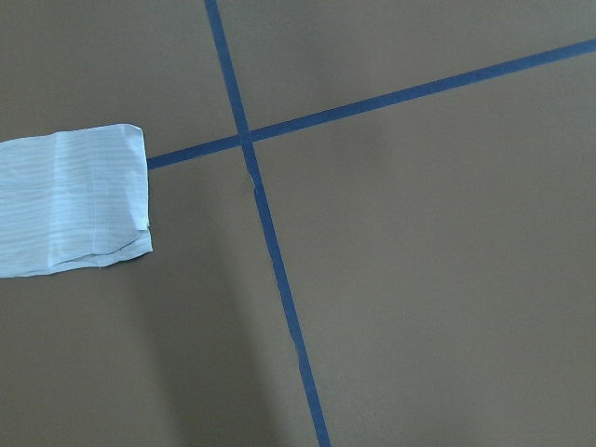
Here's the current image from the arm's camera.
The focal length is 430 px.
**How far is the spot at (548, 425) from the spot at (289, 368), in millimeters? Reply in plain English.**
I'd say 232 mm.

**the depth at the spot at (289, 368), in millimeters? Reply in plain English.**
Approximately 378 mm.

**How far does the camera sit from the spot at (554, 333), in millimeters? Reply in plain English.**
373 mm from the camera.

**Please report the distance between the lens and the spot at (358, 20). In millimeters, please. Reply in plain English.**
The depth is 373 mm.

**Depth to the spot at (548, 425), please. In millimeters, please. Reply in plain English.**
The camera is 374 mm from the spot at (548, 425).

**How far is the spot at (451, 81) from me, looking through this camera, in millimeters? Reply in plain English.**
The depth is 373 mm.

